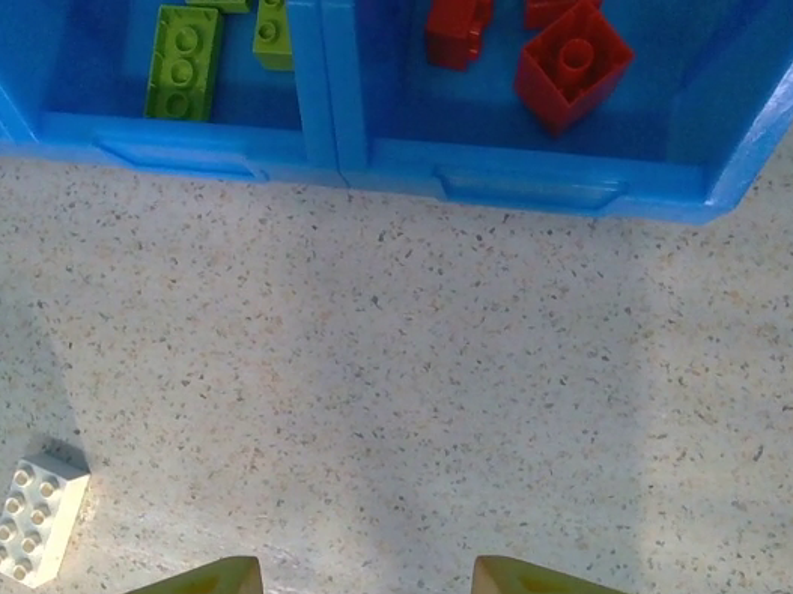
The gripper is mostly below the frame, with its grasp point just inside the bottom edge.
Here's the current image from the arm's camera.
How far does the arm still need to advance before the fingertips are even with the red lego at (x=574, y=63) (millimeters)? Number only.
204
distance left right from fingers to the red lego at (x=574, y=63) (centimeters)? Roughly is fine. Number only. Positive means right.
+9
